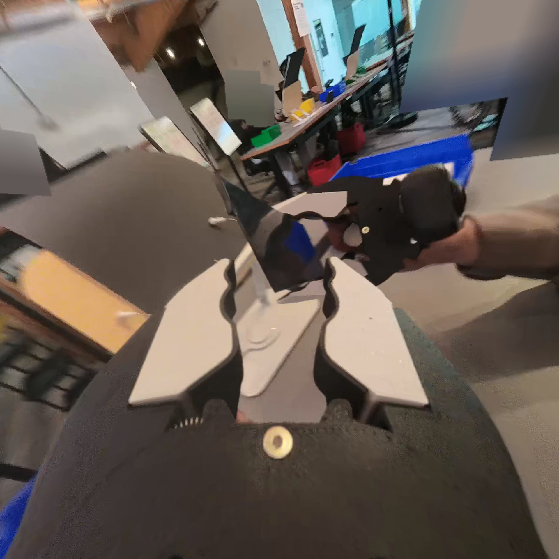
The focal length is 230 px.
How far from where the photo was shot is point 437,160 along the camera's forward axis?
54.9 centimetres

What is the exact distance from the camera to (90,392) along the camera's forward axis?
0.062 metres

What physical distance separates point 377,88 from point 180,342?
4934 millimetres

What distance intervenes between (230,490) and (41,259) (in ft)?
1.362

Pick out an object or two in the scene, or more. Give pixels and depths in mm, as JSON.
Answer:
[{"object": "large dark board", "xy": [121, 211], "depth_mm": 384}]

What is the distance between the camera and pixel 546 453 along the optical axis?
0.212 m

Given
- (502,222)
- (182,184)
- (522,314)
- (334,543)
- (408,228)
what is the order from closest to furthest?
(334,543)
(408,228)
(502,222)
(522,314)
(182,184)

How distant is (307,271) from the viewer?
0.240m

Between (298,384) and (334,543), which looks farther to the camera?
(298,384)

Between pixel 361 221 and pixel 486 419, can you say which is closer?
pixel 486 419

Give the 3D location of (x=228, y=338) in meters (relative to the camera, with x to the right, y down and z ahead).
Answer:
(-0.017, 0.020, 0.077)

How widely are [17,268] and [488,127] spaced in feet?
15.874

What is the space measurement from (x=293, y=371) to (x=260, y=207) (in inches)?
11.53

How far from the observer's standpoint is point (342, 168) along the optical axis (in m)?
0.671

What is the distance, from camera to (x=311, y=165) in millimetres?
2805

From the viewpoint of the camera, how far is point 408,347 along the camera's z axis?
0.074 m

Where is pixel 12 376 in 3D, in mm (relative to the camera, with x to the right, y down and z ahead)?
(-2944, 1066, 2590)

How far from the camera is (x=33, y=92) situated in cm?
300.7
